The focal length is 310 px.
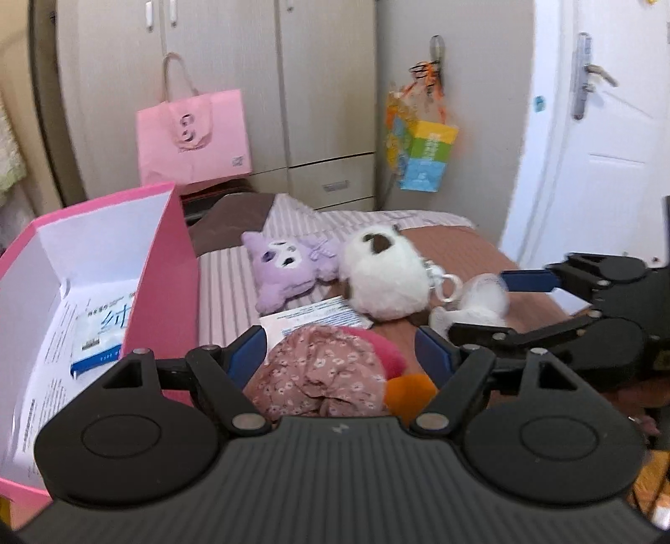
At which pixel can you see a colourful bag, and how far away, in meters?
(423,154), 0.709 meters

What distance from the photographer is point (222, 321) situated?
0.270 m

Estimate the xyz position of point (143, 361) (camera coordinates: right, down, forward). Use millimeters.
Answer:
(-59, 32, 78)

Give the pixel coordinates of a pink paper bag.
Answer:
[194, 134]

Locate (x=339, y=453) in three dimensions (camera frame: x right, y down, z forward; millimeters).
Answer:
(0, 36, 50)

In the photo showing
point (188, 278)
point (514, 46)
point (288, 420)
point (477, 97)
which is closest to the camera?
point (288, 420)

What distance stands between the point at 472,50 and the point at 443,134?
23.0cm

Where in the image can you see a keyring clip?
(458, 288)

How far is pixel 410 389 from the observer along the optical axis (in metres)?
0.180

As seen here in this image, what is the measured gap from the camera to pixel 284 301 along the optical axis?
274 mm

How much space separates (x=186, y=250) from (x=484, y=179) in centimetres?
64.3

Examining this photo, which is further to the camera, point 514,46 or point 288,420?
point 514,46

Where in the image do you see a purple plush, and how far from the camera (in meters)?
(284,268), 0.281 meters

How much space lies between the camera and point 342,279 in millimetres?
250

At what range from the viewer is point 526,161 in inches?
21.49

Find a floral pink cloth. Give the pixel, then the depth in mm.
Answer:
[322,372], 153 mm

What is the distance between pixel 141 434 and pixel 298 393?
109mm

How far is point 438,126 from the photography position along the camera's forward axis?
0.655 meters

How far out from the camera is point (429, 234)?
1.285ft

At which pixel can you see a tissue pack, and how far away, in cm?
(102,334), 21.6 cm

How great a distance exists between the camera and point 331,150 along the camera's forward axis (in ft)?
3.467

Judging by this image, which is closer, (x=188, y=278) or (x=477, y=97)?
(x=188, y=278)

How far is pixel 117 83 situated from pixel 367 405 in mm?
985
